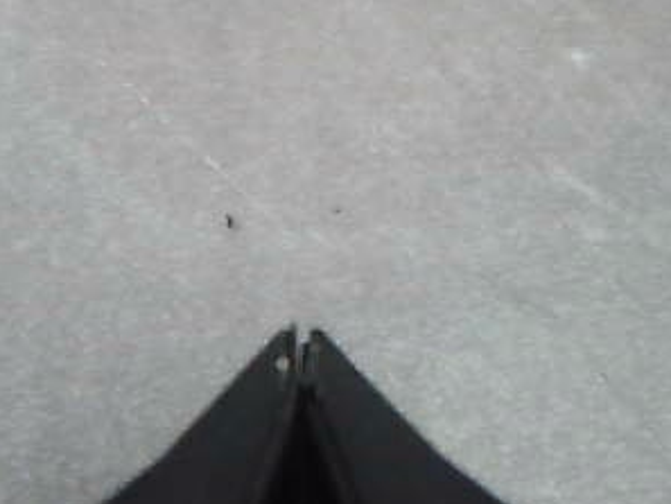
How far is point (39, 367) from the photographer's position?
22.9 cm

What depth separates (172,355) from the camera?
23.4 centimetres

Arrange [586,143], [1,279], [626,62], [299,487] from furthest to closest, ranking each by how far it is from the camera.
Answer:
[626,62], [586,143], [1,279], [299,487]

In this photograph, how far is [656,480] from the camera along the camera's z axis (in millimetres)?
224

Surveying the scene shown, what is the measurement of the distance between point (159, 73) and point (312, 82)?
0.046m

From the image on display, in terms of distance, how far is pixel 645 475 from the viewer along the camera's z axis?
0.737 feet

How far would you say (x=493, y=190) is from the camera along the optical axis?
11.04 inches

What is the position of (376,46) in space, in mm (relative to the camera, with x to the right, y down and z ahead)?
(13, -65, 321)

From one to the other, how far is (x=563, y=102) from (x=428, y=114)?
0.043 metres

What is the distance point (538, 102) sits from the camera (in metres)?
0.308

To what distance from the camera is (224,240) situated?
0.259 metres

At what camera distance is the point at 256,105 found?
0.296m

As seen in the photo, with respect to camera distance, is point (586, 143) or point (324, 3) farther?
point (324, 3)

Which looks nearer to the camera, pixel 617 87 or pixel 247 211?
pixel 247 211

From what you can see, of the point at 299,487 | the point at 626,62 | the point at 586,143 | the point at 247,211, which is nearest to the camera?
the point at 299,487

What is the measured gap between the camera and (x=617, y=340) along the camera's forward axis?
0.816ft

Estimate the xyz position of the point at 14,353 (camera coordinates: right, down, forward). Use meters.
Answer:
(-0.072, 0.023, 0.231)

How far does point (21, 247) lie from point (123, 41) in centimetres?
8.9

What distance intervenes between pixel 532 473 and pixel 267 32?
0.165 meters

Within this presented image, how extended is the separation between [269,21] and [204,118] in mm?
53

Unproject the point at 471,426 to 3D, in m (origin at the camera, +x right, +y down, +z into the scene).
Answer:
(0.029, 0.038, 0.229)

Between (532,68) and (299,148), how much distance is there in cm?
8.4
